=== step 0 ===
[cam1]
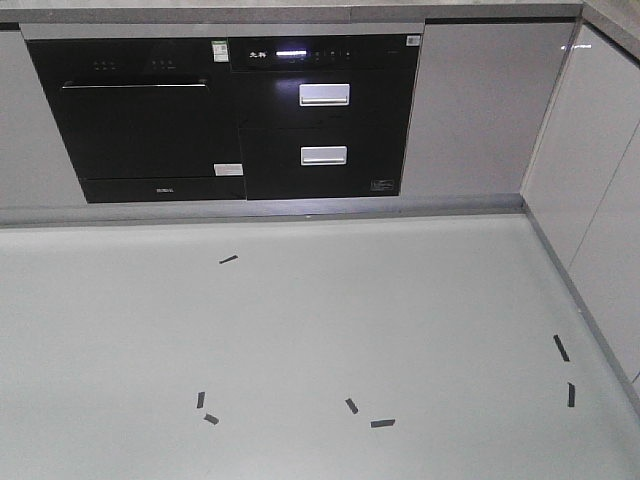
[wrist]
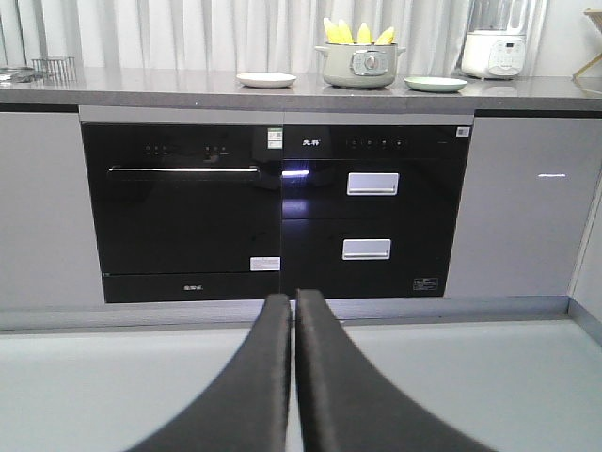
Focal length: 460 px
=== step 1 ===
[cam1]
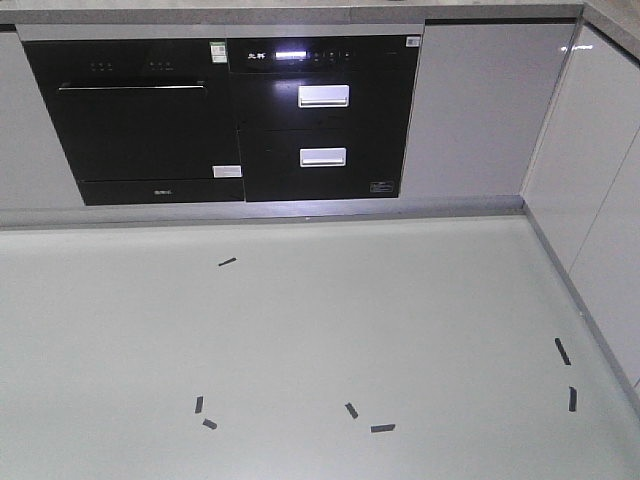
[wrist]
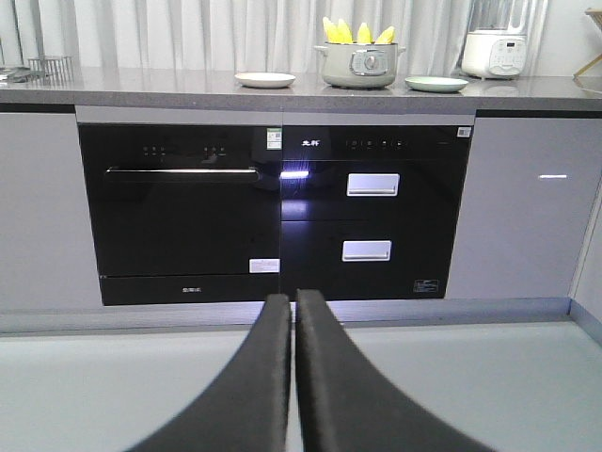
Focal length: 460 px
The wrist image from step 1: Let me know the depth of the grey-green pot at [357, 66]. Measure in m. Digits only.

1.41

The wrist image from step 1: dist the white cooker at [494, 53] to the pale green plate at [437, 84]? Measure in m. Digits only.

0.51

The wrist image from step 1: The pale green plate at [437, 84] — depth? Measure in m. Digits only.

1.41

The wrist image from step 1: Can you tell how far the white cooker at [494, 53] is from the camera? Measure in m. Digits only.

1.76

